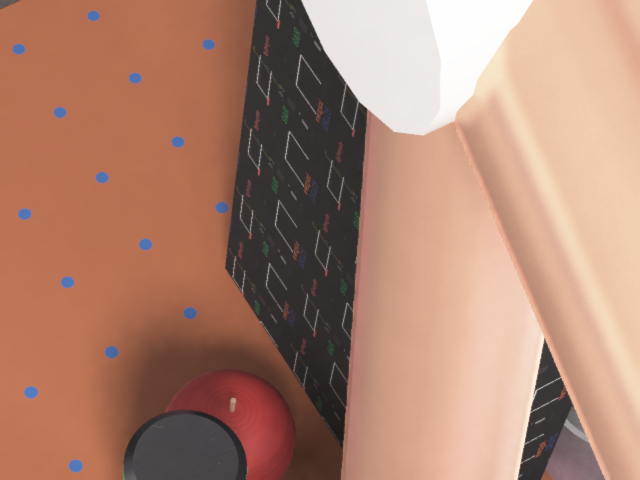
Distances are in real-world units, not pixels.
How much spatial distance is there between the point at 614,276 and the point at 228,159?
71.2 cm

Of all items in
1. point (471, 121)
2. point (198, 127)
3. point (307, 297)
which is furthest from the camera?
point (198, 127)

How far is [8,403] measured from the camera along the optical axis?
46.77 inches

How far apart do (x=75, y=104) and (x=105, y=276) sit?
104 mm

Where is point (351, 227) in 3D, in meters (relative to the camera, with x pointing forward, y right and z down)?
(1.045, 0.014, -0.005)

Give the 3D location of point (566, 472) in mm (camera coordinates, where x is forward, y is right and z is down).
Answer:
(1172, 119, 112)

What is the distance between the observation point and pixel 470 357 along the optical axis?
2.379 feet

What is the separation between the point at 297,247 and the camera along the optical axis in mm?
1120

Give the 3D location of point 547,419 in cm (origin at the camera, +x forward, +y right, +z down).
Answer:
(105.4, 9.9, 7.8)

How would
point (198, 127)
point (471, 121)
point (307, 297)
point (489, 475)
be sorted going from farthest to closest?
point (198, 127) > point (307, 297) > point (489, 475) > point (471, 121)

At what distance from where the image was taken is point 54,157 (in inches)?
49.54

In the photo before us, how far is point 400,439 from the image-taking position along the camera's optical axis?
2.528 ft

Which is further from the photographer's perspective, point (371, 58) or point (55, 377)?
point (55, 377)

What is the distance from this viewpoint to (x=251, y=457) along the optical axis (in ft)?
3.704

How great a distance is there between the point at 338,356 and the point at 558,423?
0.120 m

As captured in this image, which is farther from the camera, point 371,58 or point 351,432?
point 351,432

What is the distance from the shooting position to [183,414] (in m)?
1.046

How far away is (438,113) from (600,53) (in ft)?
0.138

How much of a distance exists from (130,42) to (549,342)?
0.734 metres

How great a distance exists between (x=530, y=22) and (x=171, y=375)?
2.123ft

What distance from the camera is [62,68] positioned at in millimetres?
1286

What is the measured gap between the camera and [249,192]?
1.148 m
